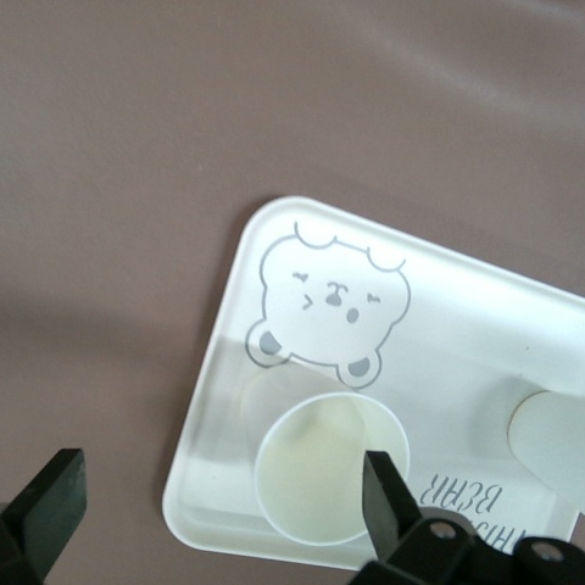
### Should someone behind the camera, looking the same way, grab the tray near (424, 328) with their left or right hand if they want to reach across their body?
left

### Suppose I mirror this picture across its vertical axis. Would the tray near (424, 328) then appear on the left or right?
left

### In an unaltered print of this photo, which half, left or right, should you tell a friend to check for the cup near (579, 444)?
right

